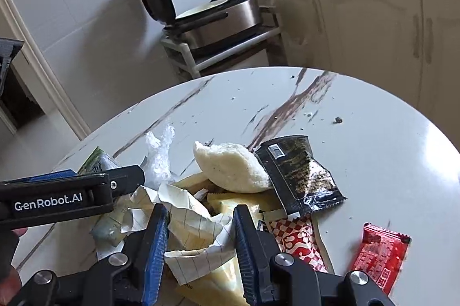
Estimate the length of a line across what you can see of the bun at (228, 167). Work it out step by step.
Real size ≈ 4.9 cm
Edges: (198, 166), (264, 169)
Apparent size = √((264 - 198)² + (169 - 166)²) = 66 px
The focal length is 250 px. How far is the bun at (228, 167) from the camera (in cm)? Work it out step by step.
Depth = focal length · real size / apparent size = 250 · 4.9 / 66 = 18.6 cm
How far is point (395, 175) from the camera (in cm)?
15.2
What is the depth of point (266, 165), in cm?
19.3
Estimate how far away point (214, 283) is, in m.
0.133
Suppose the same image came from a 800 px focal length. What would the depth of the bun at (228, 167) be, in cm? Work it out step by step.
Depth = focal length · real size / apparent size = 800 · 4.9 / 66 = 59.4 cm
